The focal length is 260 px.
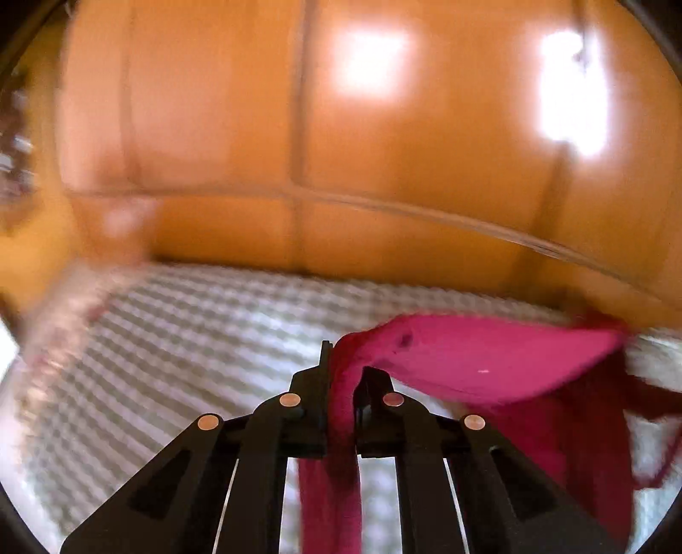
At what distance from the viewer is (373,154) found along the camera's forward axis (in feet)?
1.07

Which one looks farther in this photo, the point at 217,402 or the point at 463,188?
the point at 463,188

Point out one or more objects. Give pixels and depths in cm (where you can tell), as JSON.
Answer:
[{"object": "small magenta garment", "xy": [490, 367]}, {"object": "checkered bed cover", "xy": [192, 341], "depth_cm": 26.8}]

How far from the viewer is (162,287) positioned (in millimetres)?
330

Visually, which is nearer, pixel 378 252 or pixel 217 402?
pixel 217 402

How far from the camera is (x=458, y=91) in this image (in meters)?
0.24

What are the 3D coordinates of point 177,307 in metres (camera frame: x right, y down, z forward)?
(-0.215, 0.026, 0.304)

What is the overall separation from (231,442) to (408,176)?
360 mm

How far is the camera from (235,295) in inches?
12.91

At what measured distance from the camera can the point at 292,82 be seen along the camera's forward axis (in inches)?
10.82

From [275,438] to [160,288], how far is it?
368mm

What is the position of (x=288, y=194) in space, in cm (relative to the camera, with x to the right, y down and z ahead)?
(-7.9, -14.5, 38.4)

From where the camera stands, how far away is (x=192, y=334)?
0.901 feet

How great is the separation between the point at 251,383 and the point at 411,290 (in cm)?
23.3

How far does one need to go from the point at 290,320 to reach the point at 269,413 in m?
0.24

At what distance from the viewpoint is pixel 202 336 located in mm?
274

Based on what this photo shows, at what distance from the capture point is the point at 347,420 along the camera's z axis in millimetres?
76

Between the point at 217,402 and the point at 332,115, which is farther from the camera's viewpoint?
the point at 332,115
